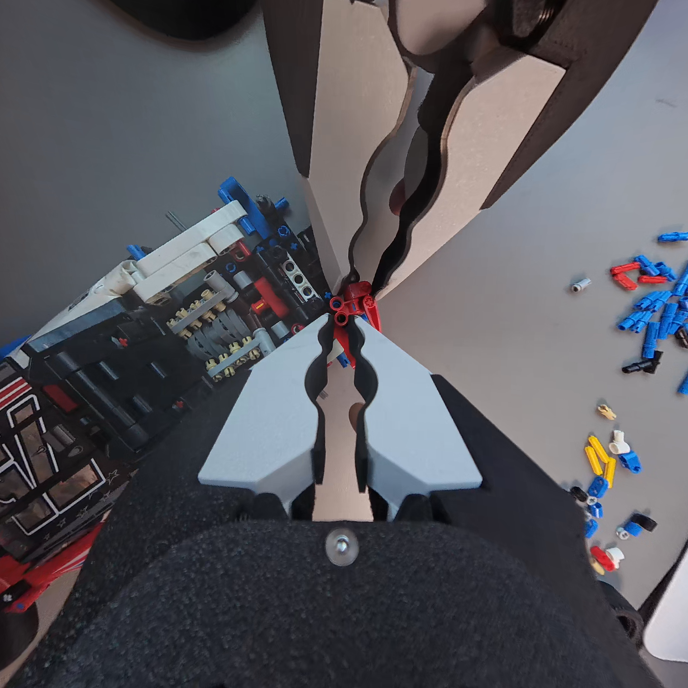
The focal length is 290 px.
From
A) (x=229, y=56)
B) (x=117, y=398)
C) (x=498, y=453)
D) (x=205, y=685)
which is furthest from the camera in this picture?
(x=229, y=56)

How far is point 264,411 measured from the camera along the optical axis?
3.16 inches

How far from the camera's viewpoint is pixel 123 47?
150 mm

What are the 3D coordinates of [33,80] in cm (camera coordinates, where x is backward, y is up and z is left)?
(-15.1, 13.8, 16.3)

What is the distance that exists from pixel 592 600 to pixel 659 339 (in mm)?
231

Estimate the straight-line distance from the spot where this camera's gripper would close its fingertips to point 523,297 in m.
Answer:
0.12

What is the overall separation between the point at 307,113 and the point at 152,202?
130 millimetres

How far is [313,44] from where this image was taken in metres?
0.07

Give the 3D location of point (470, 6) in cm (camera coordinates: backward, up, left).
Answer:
(-8.0, 9.4, -3.5)

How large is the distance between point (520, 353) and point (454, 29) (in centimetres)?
16.9

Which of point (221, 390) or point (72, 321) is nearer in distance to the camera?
point (221, 390)

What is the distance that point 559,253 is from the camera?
0.591ft

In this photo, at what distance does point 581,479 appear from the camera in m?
0.21

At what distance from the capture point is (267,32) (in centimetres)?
7.0

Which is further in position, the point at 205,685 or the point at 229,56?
the point at 229,56

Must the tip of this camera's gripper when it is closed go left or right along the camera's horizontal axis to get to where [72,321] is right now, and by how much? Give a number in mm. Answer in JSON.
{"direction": "left", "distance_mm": 105}

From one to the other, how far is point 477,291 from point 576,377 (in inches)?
3.70

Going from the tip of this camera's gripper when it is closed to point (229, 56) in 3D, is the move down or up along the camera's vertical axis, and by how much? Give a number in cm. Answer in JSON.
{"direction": "up", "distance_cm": 13.8}

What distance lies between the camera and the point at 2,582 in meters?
0.15

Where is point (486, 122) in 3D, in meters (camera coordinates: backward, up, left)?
(-0.085, 0.066, -0.042)

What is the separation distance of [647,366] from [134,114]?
34.7cm

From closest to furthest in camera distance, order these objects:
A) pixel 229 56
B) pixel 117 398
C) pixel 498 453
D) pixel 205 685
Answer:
pixel 205 685
pixel 498 453
pixel 117 398
pixel 229 56

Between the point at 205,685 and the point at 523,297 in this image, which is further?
the point at 523,297

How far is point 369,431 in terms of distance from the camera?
0.246 feet

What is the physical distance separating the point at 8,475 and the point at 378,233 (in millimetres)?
207

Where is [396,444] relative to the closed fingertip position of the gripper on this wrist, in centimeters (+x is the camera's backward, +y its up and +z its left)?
(8.1, -3.9, -1.3)

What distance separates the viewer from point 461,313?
0.608ft
